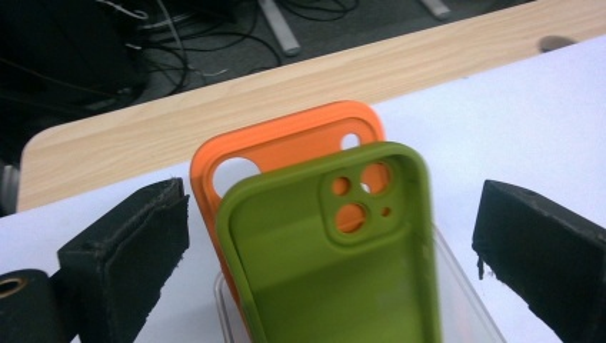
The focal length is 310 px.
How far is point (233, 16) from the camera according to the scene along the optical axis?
4.228ft

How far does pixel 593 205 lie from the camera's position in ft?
0.729

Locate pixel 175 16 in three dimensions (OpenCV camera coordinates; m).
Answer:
(-0.570, -0.697, 1.387)

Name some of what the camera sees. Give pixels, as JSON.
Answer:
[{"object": "green phone case", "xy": [336, 263]}]

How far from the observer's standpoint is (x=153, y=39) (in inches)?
51.05

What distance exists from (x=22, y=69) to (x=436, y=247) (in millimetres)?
1255

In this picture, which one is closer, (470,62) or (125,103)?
(470,62)

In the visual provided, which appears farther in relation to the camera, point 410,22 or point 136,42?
point 410,22

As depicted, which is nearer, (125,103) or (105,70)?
(105,70)

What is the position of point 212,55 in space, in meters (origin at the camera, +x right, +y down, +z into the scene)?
(-0.375, -0.487, 1.298)

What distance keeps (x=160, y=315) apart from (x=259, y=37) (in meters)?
1.344

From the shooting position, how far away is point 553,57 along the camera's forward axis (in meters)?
0.301

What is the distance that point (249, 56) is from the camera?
1291mm

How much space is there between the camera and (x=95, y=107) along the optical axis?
113.3 centimetres

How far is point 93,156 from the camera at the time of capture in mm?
271

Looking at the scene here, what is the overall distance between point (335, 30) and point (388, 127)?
1.258 metres

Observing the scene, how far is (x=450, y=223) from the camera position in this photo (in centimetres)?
21.6

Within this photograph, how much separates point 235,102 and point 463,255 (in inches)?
9.25
